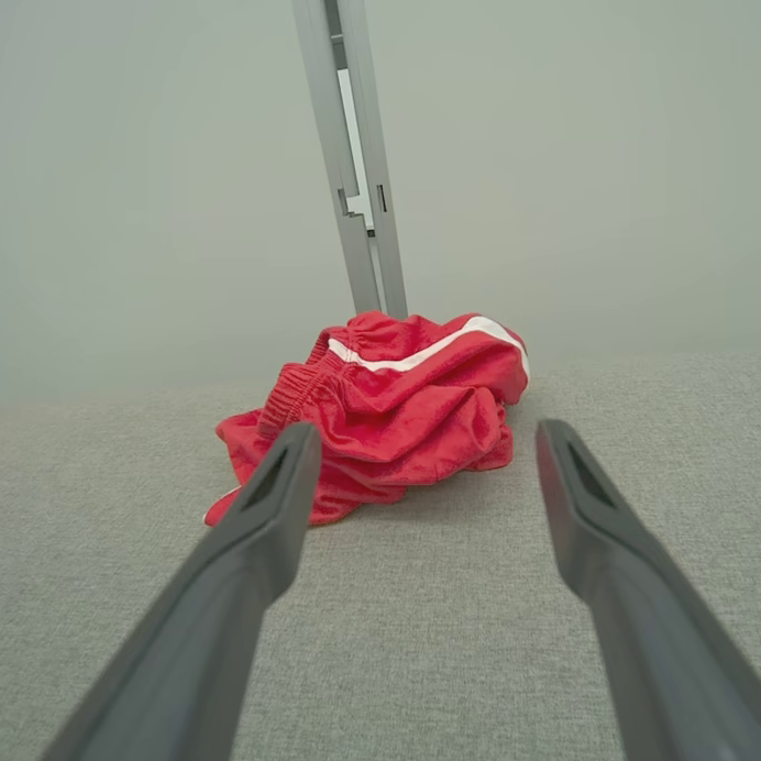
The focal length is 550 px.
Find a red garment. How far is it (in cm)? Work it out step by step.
Pixel: (405, 386)
Edge pixels: (230, 456), (526, 359)
Apparent span = √((526 - 230)² + (456 - 359)²) = 311 px
Physical span ≈ 19.5 cm
Depth = focal length · physical span / apparent span = 550 · 19.5 / 311 = 34.5 cm
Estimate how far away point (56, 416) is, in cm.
53.6
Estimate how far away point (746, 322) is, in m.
0.722
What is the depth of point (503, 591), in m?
0.260
